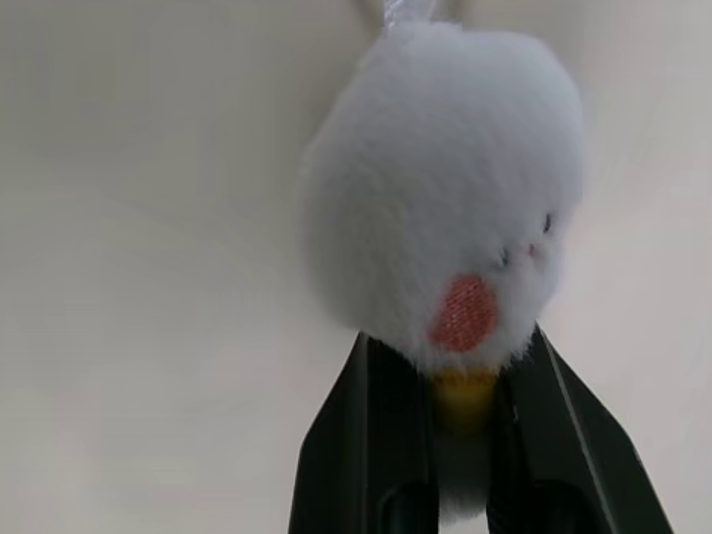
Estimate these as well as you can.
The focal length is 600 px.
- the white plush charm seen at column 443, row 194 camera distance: 6.2cm.
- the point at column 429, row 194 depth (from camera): 6.3cm.
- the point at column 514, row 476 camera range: 6.3cm.
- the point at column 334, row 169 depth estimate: 7.1cm.
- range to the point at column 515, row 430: 6.3cm.
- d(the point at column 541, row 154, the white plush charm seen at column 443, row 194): 1.4cm.
